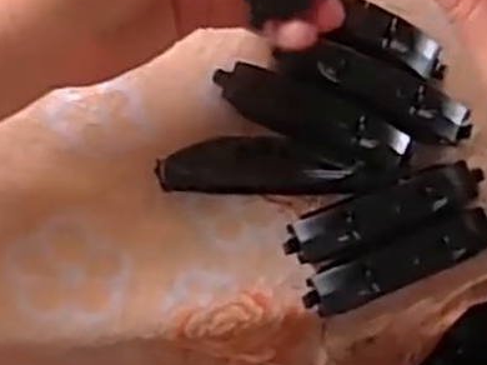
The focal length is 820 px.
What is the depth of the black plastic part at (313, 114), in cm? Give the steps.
Edge pixels: (213, 77), (407, 153)
Physical size ≈ 8.0 cm
Apparent size = √((407 - 213)² + (153 - 77)²) = 208 px
Depth = focal length × physical size / apparent size = 820 × 8.0 / 208 = 31.5 cm
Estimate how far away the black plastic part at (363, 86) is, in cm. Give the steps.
Edge pixels: (277, 52), (460, 141)
Physical size ≈ 7.9 cm
Apparent size = √((460 - 277)² + (141 - 52)²) = 203 px
Depth = focal length × physical size / apparent size = 820 × 7.9 / 203 = 31.9 cm
